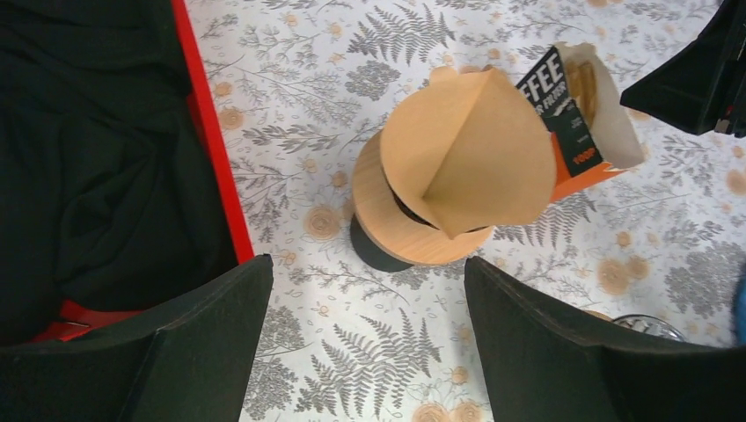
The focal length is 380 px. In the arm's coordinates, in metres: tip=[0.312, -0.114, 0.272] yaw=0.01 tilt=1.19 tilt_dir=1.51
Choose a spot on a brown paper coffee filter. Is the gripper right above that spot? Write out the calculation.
Brown paper coffee filter: at (466, 149)
Spot straight below the gripper: (324, 309)
Gap right in the image ≈ 0.083 m
Gap up in the image ≈ 0.099 m
Image right, in the arm's axes = (cos(yaw), sin(yaw)) = (cos(0.01), sin(0.01)) = (1.000, 0.010)
Image up, in the arm's axes = (-sin(yaw), cos(yaw)) = (-0.010, 1.000)
Move = gap right × image right + gap up × image up = 0.083 × (1.000, 0.010) + 0.099 × (-0.010, 1.000) = (0.082, 0.100) m
New position = tip + move = (0.312, -0.114) + (0.082, 0.100) = (0.394, -0.014) m
Length of the move = √(0.082² + 0.100²) = 0.129 m
Lined up (within 0.02 m)? 0.129 ≥ 0.02, so no
